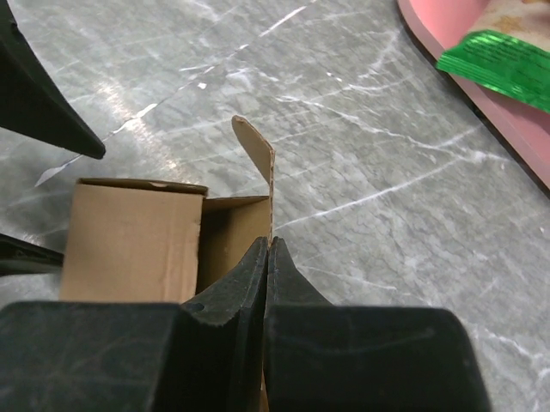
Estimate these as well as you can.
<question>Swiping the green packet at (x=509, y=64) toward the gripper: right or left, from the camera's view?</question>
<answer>left</answer>
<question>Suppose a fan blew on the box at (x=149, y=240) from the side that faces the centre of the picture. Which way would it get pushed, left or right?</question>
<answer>left</answer>
